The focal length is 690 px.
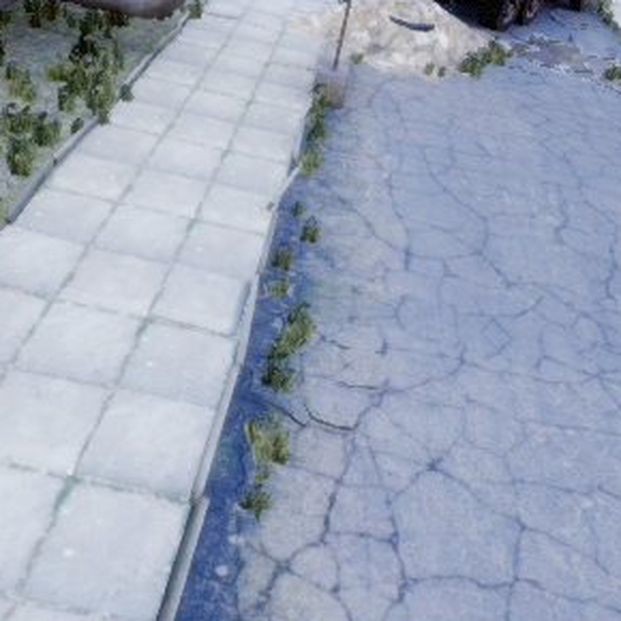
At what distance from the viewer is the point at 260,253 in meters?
8.61

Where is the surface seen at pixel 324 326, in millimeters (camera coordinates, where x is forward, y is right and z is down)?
(7819, 162, 143)

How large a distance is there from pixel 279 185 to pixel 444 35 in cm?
811

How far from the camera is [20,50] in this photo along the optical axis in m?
11.7

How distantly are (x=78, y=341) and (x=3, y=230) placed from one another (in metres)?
1.98

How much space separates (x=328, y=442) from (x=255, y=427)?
32.0 inches

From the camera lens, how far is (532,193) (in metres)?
11.3

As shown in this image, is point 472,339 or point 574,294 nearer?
point 472,339

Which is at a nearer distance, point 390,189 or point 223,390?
point 223,390

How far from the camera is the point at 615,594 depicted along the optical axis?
601 centimetres

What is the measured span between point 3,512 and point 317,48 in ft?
39.3

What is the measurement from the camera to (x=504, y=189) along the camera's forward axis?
36.7 ft

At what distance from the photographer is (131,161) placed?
9.66m

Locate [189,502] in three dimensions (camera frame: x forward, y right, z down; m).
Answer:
(5.90, -0.99, 1.55)

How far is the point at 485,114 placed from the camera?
1352 centimetres

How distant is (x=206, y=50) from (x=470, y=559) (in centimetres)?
1091

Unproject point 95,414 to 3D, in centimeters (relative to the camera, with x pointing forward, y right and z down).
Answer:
(636, -194, 90)

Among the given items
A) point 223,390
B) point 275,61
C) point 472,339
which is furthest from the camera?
point 275,61

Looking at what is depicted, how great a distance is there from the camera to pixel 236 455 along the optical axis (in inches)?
249

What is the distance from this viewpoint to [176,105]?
11232 millimetres

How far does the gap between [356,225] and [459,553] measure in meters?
4.79

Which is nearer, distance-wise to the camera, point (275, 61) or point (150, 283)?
point (150, 283)

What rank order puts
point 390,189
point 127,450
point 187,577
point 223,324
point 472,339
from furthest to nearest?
point 390,189, point 472,339, point 223,324, point 127,450, point 187,577
